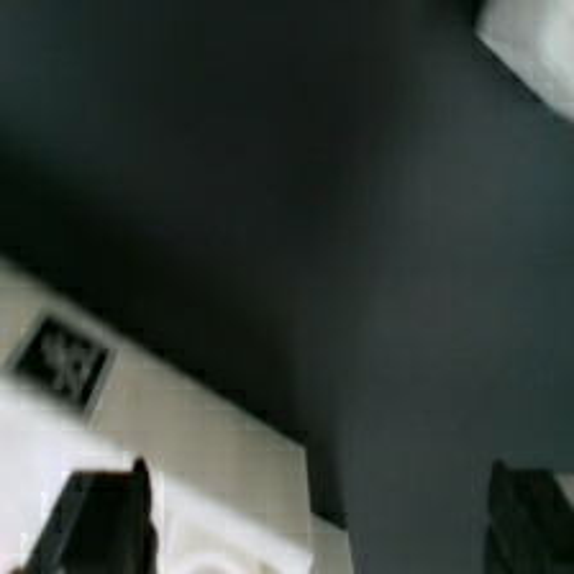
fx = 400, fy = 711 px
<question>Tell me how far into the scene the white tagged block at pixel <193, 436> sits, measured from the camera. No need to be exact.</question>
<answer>13 cm</answer>
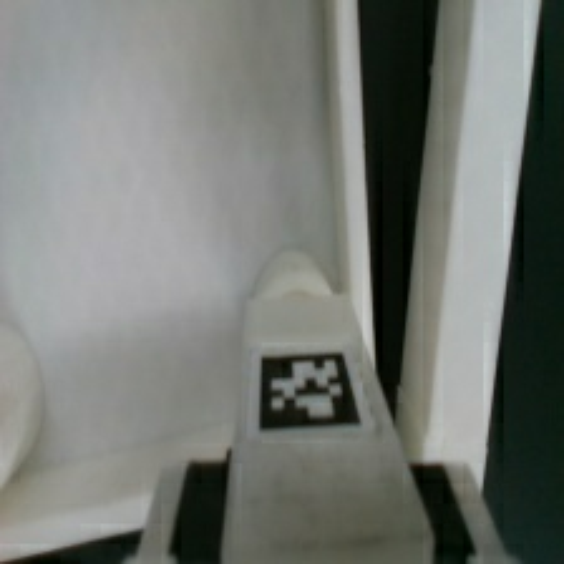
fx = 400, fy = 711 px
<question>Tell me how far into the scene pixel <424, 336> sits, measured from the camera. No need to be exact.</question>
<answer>14 cm</answer>
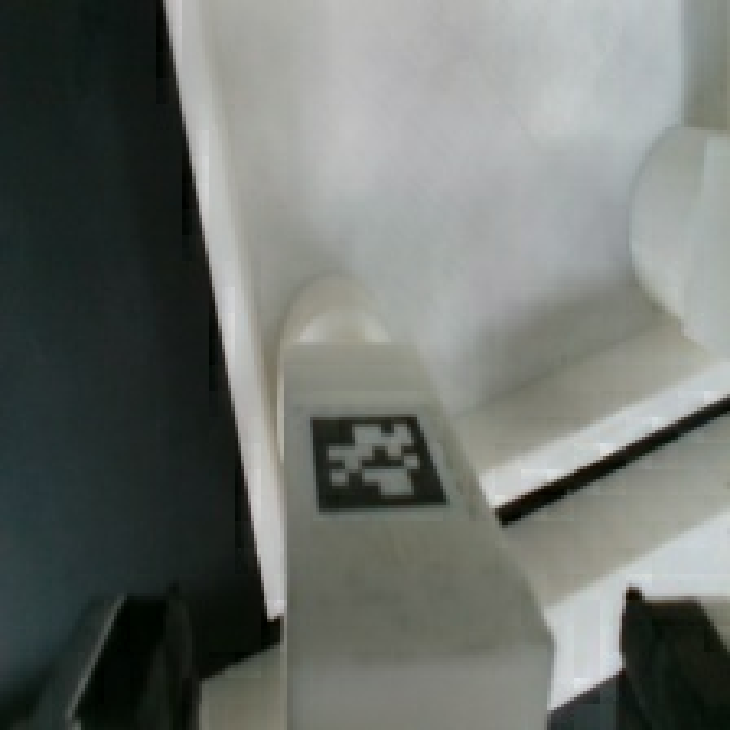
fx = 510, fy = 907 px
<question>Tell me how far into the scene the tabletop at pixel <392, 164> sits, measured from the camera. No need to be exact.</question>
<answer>15 cm</answer>
